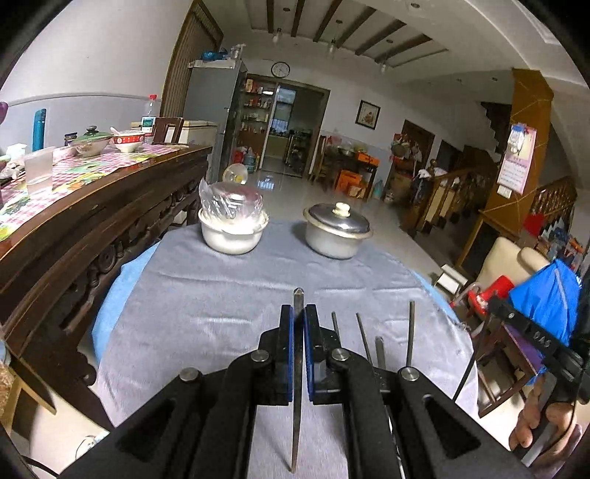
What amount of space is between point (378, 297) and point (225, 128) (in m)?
2.748

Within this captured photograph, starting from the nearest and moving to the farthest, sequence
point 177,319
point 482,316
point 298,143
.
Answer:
point 177,319, point 482,316, point 298,143

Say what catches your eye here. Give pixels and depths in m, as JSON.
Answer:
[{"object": "wall clock", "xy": [281, 69], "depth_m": 3.376}, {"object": "white bowl", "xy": [232, 235], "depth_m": 0.503}, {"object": "silver pot", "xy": [333, 240], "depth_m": 0.616}, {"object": "round table", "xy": [229, 306], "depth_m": 0.405}]

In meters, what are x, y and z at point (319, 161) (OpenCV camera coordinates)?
(0.518, -1.869, 4.371)

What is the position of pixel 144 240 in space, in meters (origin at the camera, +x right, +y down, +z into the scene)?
(-0.384, -0.033, 0.486)

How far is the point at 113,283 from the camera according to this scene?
342mm

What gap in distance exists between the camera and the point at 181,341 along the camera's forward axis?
30.7 cm

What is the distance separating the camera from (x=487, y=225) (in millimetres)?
1710

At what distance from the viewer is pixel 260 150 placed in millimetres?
4289

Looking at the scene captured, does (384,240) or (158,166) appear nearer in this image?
(158,166)

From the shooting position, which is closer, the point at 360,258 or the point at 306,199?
the point at 360,258

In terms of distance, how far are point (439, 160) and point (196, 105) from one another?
5.401 meters

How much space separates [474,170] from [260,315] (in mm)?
3969

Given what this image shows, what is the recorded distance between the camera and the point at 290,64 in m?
3.327

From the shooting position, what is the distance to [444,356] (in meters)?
0.388

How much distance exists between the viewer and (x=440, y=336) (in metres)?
0.446

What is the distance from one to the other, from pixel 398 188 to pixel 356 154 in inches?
55.76

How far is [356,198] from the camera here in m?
4.203
